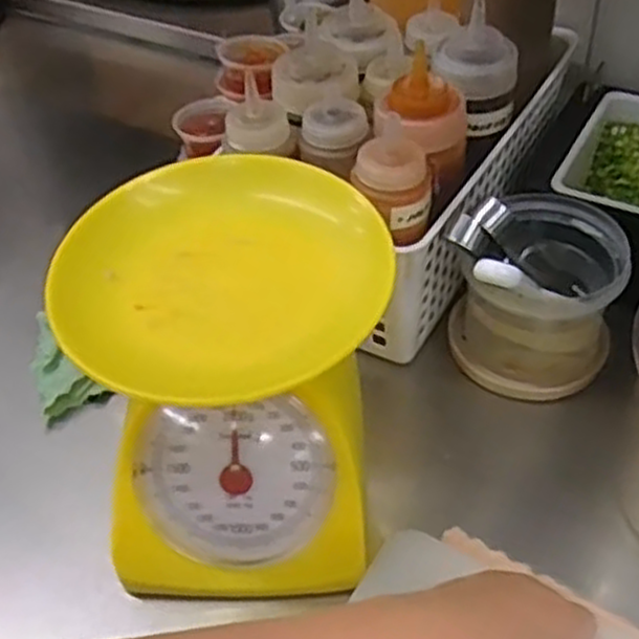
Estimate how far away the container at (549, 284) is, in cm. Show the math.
Opposite edges: (538, 192), (538, 401)
True size ≈ 13.7 cm
Apparent size = 401 - 192 = 209 px
Focal length ≈ 820 px
Distance = focal length * true size / apparent size = 820 * 13.7 / 209 = 53.8 cm
